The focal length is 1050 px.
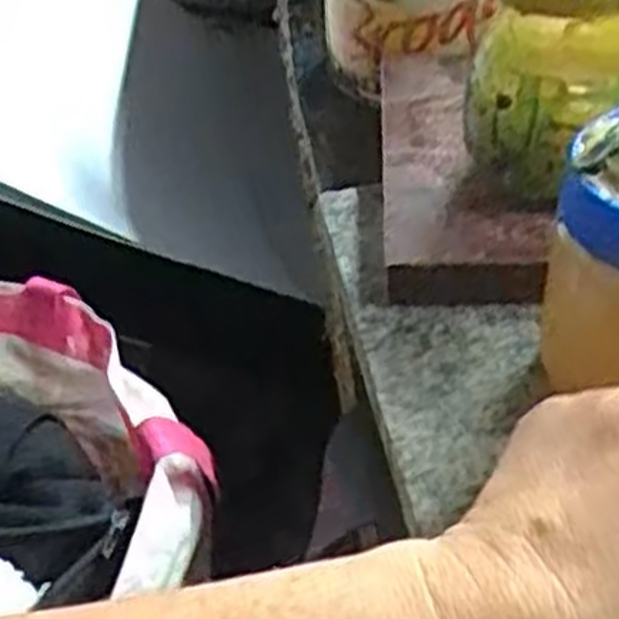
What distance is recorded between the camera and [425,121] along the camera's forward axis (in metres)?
0.50

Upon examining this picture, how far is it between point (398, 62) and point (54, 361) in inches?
9.30

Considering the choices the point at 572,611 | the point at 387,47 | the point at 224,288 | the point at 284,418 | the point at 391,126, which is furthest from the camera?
the point at 284,418

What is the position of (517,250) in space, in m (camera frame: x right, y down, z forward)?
(0.079, -0.022, 0.414)

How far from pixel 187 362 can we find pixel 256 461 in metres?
0.11

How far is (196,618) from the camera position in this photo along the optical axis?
11.06 inches

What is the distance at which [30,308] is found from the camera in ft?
1.72

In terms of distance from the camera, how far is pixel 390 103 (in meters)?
0.51

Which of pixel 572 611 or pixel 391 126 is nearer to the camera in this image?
pixel 572 611

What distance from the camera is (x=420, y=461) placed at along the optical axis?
1.185ft

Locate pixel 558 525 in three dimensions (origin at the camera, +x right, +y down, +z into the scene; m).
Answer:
(0.063, 0.055, 0.275)

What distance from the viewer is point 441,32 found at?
1.774 feet

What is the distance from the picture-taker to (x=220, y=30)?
140.3 cm

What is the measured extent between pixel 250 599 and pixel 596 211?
0.15 metres

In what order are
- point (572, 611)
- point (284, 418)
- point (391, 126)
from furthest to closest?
point (284, 418)
point (391, 126)
point (572, 611)

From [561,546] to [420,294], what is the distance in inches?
6.53

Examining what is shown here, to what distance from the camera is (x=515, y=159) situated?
0.42 meters

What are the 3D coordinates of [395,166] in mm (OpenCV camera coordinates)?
(37, -62, 467)

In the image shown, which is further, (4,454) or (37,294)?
(37,294)

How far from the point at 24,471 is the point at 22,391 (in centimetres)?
10.3

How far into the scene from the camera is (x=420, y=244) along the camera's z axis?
0.42 meters

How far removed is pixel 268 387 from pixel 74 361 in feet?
0.85

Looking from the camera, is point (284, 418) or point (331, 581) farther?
point (284, 418)
